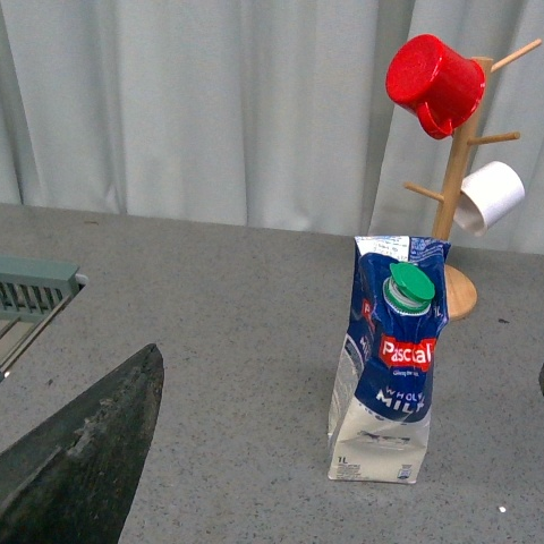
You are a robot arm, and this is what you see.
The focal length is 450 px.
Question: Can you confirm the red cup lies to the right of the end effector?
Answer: Yes

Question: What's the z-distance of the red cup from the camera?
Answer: 406 mm

